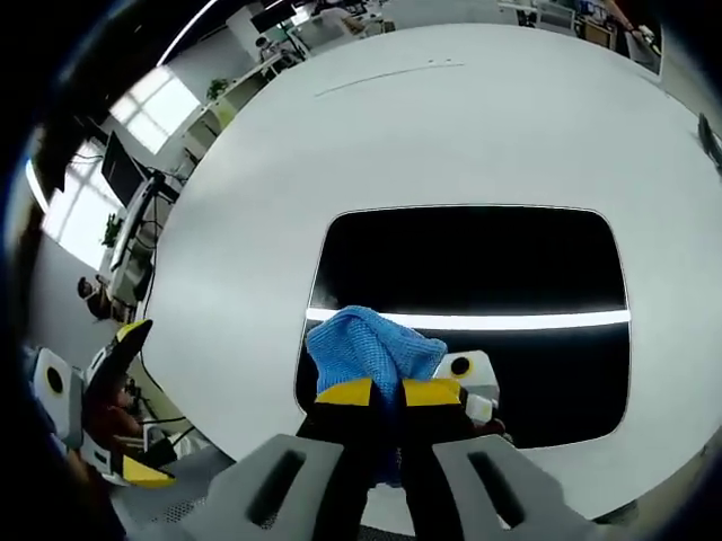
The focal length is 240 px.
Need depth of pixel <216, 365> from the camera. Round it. 0.19 meters
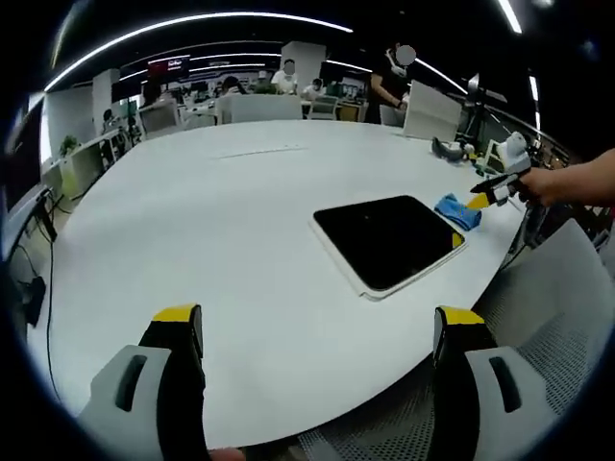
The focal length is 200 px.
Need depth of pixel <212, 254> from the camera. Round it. 0.25 meters
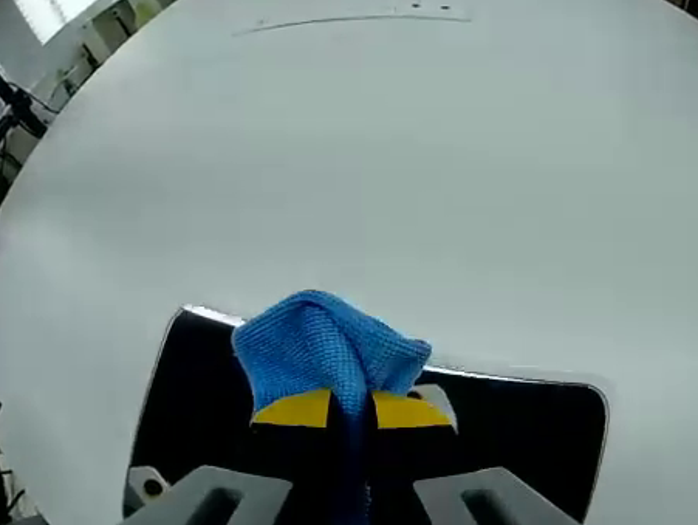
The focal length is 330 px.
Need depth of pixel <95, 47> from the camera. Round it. 2.79 meters
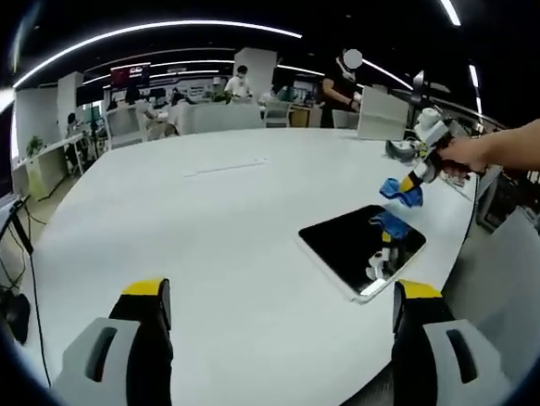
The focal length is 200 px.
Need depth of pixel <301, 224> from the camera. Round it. 0.37 meters
